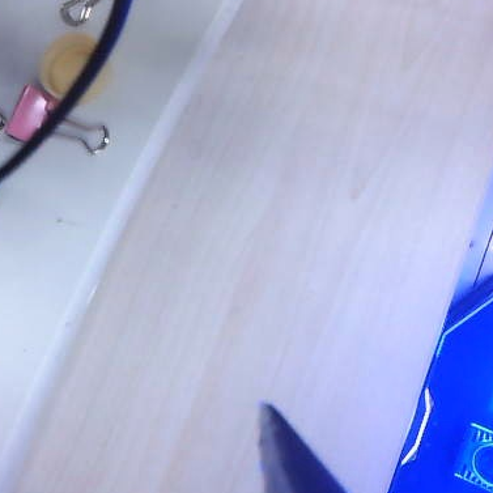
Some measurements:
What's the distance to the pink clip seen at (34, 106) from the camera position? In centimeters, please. 28.6
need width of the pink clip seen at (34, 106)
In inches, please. 0.6
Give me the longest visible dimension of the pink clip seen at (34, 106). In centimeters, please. 2.6
